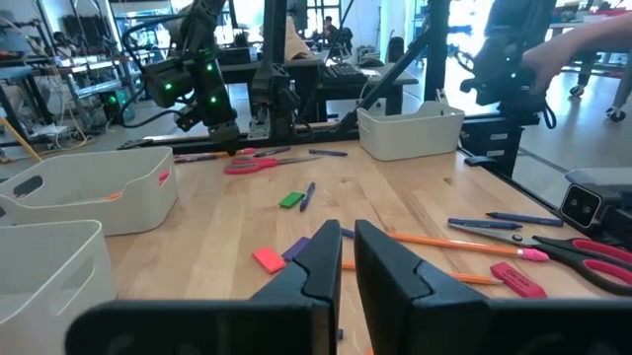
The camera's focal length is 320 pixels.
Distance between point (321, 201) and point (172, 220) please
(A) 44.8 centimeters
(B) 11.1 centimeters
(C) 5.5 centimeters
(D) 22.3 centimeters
(D) 22.3 centimeters

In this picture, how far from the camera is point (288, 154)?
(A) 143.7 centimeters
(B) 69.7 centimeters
(B) 69.7 centimeters

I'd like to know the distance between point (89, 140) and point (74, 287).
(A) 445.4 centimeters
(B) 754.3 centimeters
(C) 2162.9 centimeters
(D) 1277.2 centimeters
(A) 445.4 centimeters

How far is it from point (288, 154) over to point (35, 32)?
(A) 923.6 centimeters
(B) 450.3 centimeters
(B) 450.3 centimeters

